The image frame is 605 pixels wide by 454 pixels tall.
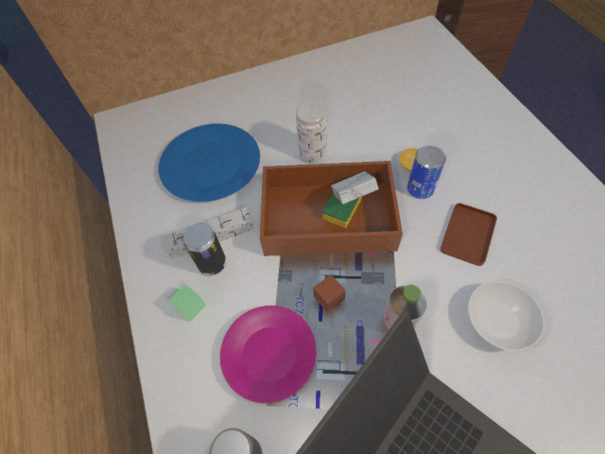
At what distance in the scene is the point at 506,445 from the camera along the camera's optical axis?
70.5 centimetres

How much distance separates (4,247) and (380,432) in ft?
2.46

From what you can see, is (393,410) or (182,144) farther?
(182,144)

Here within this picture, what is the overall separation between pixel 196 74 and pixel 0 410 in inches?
38.06

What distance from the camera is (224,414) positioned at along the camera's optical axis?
0.76 metres

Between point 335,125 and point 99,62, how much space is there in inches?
25.57

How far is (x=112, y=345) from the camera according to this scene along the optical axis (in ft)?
3.59

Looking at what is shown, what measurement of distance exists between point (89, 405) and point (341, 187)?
0.70 m

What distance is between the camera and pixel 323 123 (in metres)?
0.97

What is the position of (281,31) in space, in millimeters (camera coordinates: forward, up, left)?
(1225, 579, 63)

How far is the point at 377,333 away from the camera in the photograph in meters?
0.83

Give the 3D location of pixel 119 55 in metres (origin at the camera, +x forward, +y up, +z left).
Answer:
(1.102, 0.458, 0.488)

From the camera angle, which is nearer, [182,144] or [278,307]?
[278,307]

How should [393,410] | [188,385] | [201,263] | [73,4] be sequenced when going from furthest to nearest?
[73,4], [201,263], [188,385], [393,410]

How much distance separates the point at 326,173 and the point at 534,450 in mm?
676

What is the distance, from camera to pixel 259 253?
0.94 meters

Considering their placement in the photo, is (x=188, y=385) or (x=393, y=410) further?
(x=188, y=385)

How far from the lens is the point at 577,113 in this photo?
2.34 metres

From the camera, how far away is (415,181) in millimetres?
951

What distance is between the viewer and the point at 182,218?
998mm

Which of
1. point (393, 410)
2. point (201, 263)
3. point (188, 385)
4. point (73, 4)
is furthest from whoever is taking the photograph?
point (73, 4)

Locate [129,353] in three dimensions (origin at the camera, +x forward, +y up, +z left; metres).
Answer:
(1.201, -0.367, 0.501)

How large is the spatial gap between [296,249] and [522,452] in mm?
550
